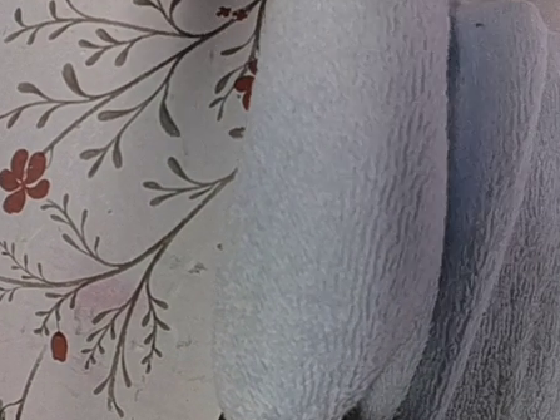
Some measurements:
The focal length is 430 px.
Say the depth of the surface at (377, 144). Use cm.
Maybe 8.3 centimeters.
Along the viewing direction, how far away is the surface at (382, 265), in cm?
8.2 centimeters or so.
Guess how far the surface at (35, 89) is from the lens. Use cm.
It's roughly 11.0 centimeters from the lens.
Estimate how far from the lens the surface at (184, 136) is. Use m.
It's roughly 0.113 meters from the lens.
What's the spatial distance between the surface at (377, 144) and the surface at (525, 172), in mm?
Close to 60 millimeters.
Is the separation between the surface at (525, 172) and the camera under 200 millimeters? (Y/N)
Y.
